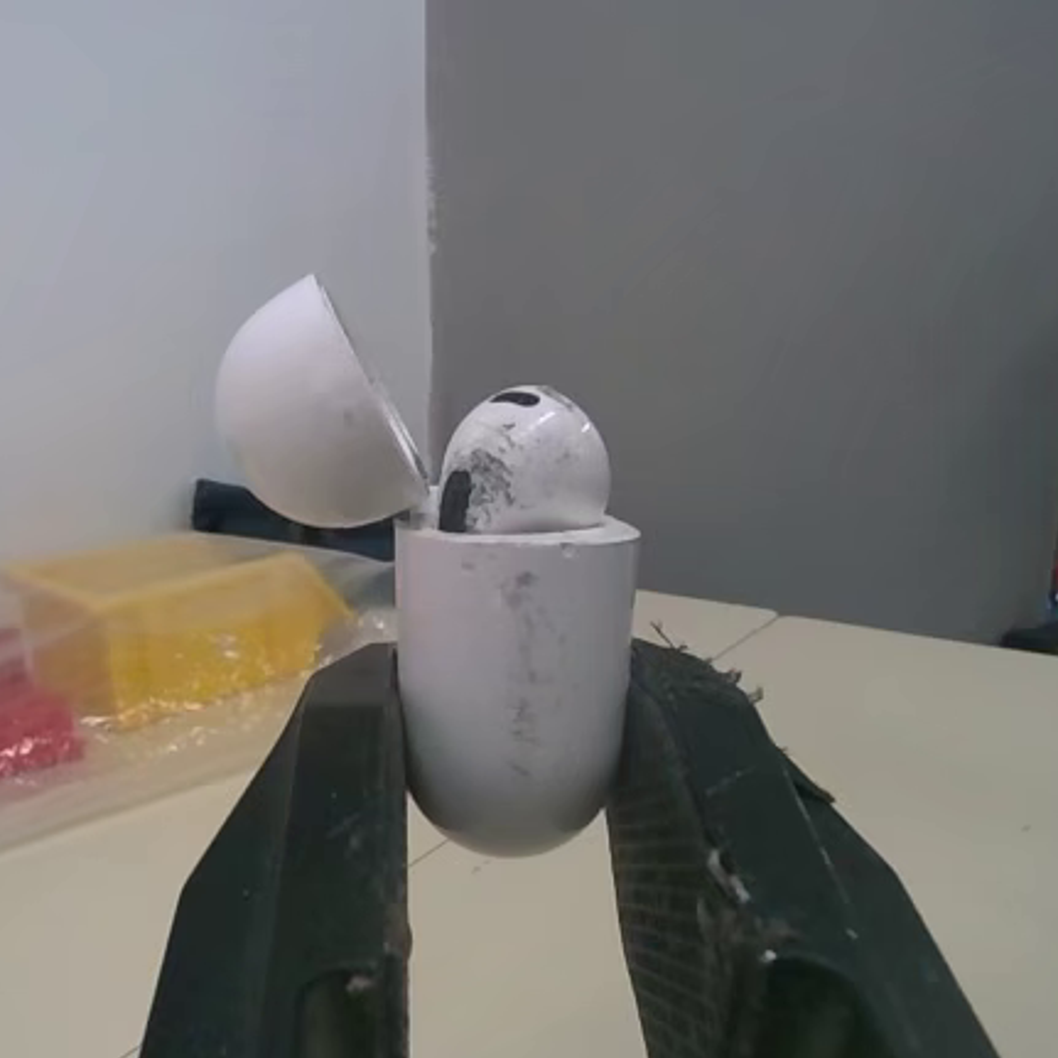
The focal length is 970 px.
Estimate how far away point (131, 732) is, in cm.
46.5
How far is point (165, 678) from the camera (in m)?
0.495
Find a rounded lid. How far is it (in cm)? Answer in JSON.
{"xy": [320, 443], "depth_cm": 7.9}
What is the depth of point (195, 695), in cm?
49.9
